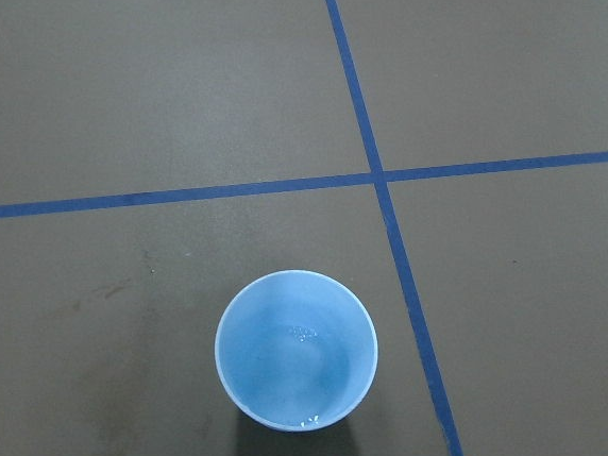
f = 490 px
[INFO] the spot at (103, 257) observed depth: 330 millimeters
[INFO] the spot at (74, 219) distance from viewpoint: 342 millimeters
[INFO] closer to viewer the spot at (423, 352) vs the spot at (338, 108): The spot at (423, 352)
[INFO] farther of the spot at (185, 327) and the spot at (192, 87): The spot at (192, 87)
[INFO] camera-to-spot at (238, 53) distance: 434 millimeters
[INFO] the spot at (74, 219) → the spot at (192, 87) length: 148 millimeters
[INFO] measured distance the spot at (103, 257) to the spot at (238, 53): 218 millimeters
